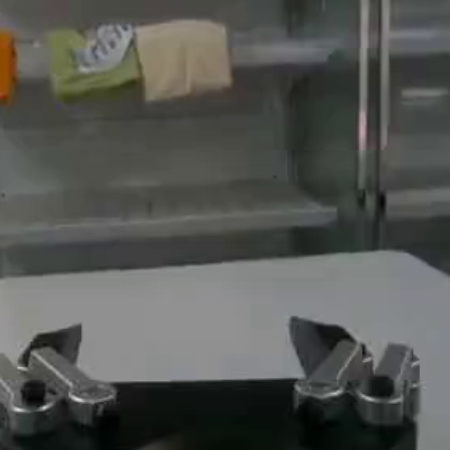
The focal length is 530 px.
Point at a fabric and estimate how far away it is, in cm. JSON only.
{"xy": [86, 74], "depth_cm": 110.8}
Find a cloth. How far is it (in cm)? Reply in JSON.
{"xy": [182, 45], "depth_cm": 111.6}
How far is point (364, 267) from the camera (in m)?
0.623
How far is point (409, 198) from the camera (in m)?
1.237
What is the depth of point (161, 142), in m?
1.518
